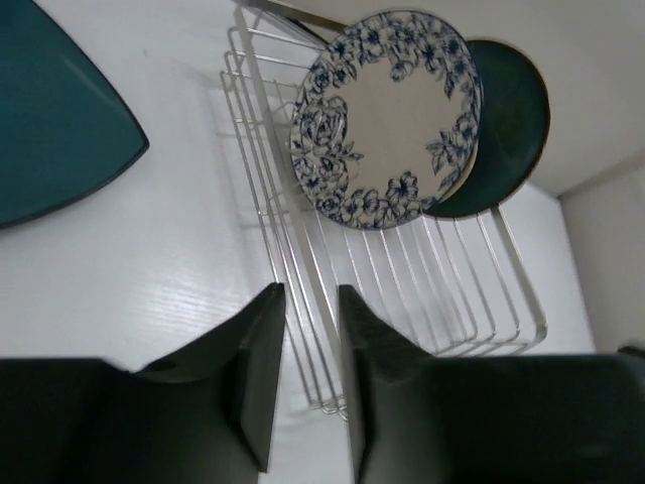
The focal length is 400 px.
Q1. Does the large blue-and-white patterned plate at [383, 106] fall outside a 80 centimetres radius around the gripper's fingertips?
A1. no

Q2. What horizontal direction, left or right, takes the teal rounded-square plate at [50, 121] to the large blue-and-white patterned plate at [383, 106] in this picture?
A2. right

